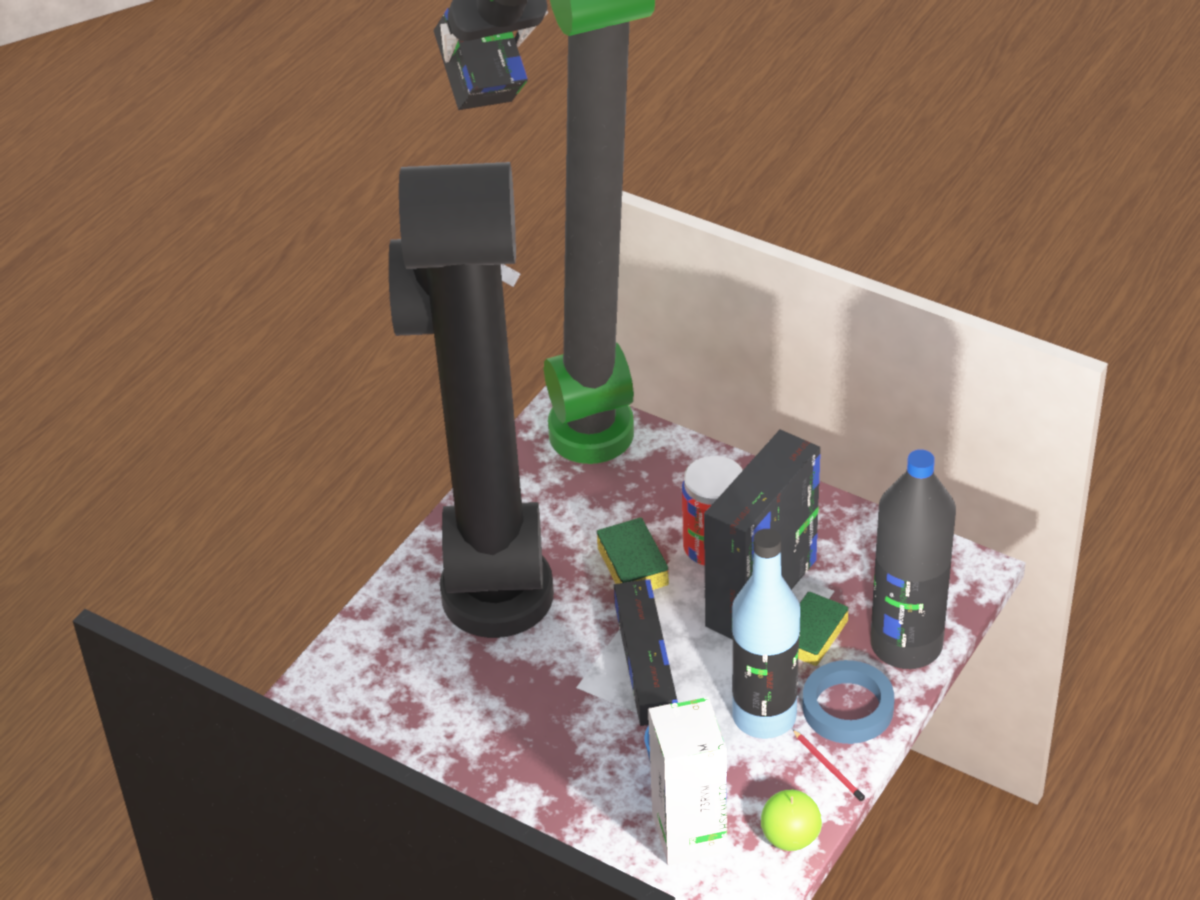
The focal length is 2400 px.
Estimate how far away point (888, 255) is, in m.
4.451
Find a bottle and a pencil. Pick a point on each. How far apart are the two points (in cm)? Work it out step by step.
Bottle: pixel (765, 646), depth ≈ 268.6 cm
Pencil: pixel (830, 766), depth ≈ 275.9 cm
Gap across the image ≈ 16.5 cm
Depth gap = 275.9 − 268.6 = 7.3 cm
Distance = √(gap across the image² + depth gap²) = √(16.5² + 7.3²) = 18.0 cm
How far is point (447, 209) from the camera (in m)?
2.478
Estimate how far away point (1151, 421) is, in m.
4.110
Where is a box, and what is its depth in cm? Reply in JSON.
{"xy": [644, 647], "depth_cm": 285.8}
